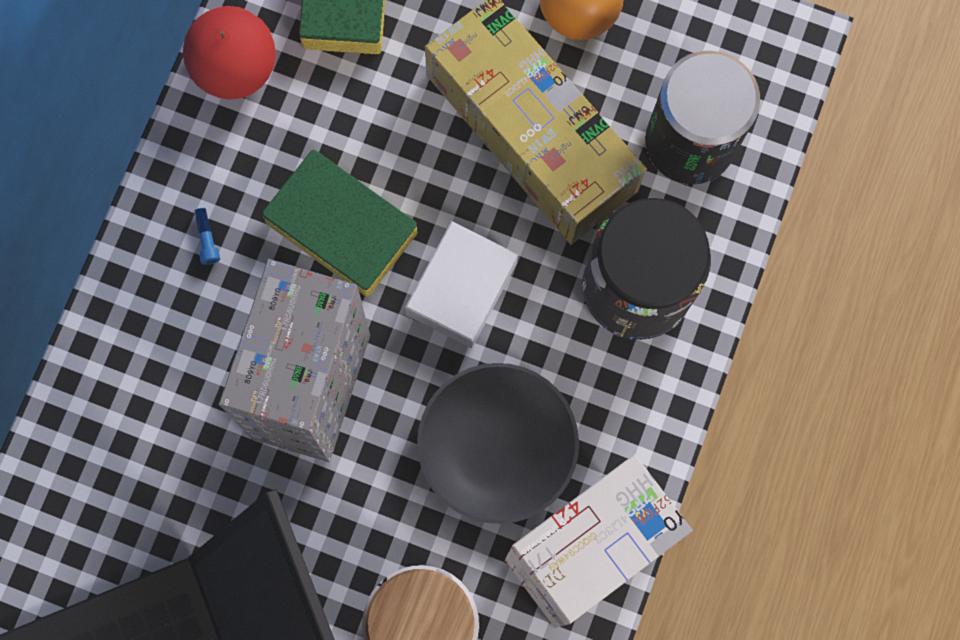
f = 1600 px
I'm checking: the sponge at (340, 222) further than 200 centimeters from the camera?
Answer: Nope.
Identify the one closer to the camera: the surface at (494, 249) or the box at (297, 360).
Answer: The box at (297, 360).
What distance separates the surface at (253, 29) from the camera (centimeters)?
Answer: 125 centimeters.
